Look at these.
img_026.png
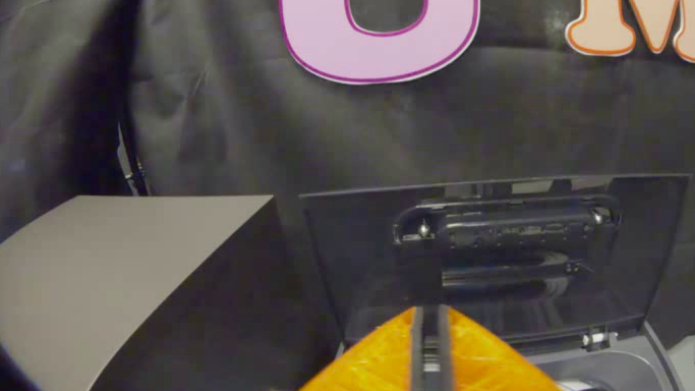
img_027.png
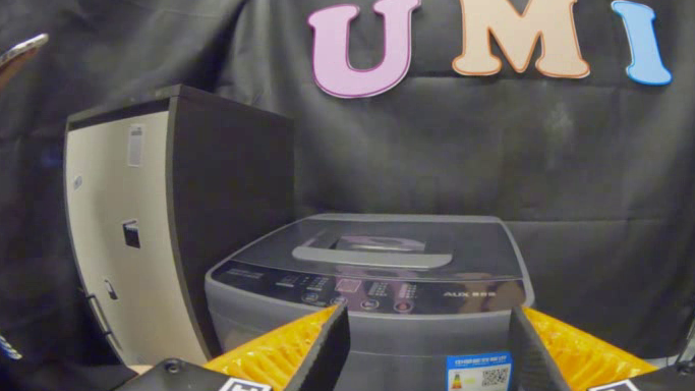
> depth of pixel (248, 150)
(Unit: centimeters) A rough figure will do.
50
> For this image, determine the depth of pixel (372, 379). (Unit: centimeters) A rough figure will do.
31
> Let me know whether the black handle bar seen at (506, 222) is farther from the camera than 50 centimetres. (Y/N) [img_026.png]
N.
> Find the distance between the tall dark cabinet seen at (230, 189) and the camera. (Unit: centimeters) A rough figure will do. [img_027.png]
46
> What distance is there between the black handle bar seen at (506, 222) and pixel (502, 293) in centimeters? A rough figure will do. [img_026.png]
9
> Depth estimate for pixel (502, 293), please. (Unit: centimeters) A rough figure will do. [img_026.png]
28
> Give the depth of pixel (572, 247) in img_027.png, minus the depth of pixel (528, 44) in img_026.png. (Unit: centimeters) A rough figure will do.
31
